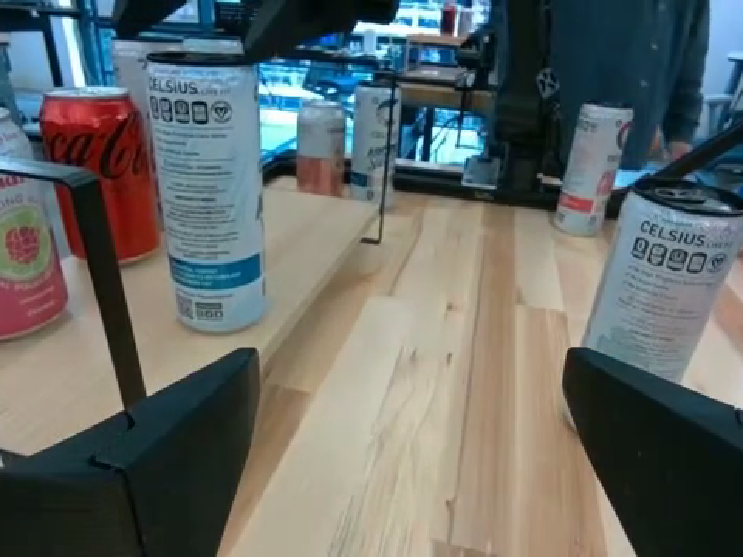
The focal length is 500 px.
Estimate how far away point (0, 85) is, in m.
2.809
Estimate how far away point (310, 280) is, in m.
0.383
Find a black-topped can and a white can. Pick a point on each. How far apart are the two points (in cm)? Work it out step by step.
Black-topped can: at (683, 222), depth ≈ 23.9 cm
White can: at (202, 84), depth ≈ 24.4 cm
Gap across the image ≈ 24.3 cm
Depth gap = 24.4 - 23.9 = 0.5 cm
Straight-line distance = sqrt(gap across the image^2 + depth gap^2) = sqrt(24.3^2 + 0.5^2) = 24.3 cm
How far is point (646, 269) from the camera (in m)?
0.257
